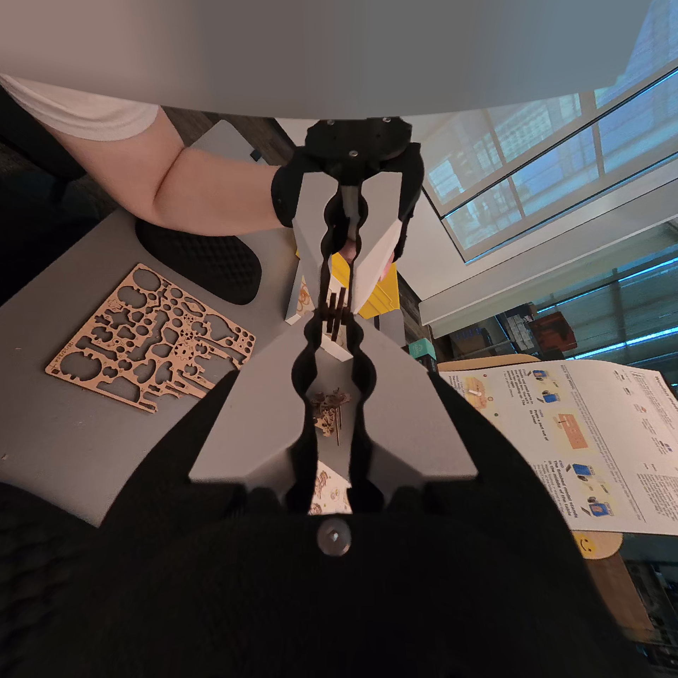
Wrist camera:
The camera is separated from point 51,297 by 28cm.
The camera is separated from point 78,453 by 25cm.
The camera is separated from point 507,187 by 285cm.
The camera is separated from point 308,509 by 40cm.
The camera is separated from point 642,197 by 272cm.
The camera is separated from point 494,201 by 296cm.
